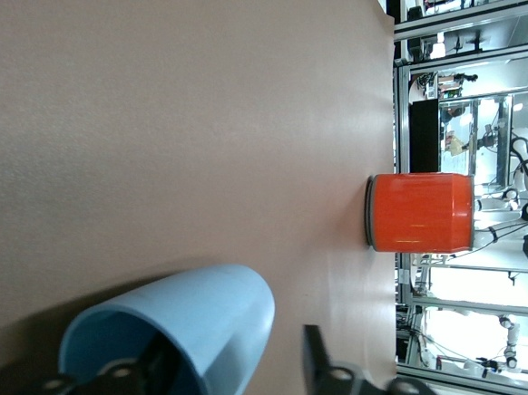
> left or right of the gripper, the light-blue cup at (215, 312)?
left
